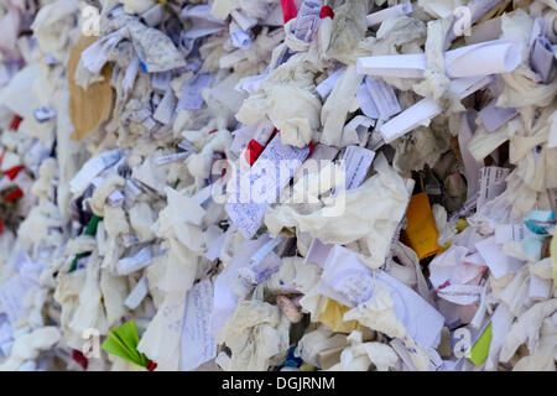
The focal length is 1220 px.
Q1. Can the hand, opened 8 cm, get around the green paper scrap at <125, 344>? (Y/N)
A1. Y

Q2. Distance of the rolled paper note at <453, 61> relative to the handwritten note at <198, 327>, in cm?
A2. approximately 36.8 cm

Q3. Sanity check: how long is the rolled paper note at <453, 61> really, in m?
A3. approximately 0.132 m

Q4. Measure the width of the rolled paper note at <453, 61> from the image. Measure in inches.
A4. approximately 0.8 in

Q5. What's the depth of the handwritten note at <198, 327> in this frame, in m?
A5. approximately 1.169 m

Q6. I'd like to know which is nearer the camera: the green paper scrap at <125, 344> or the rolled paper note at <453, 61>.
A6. the rolled paper note

